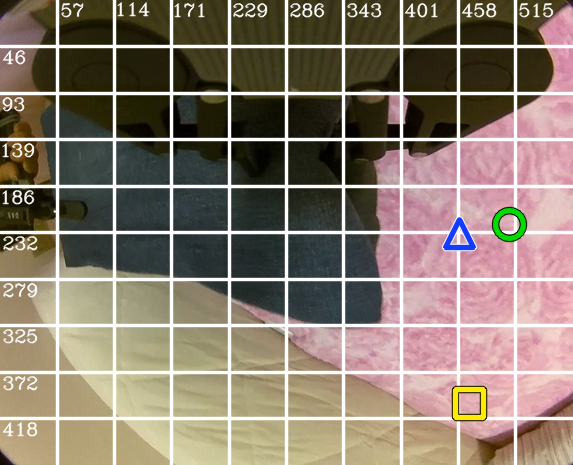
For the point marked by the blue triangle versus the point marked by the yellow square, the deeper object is the point marked by the yellow square.
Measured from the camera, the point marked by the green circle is 7.8 inches away.
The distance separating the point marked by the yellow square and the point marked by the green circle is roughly 11.9 inches.
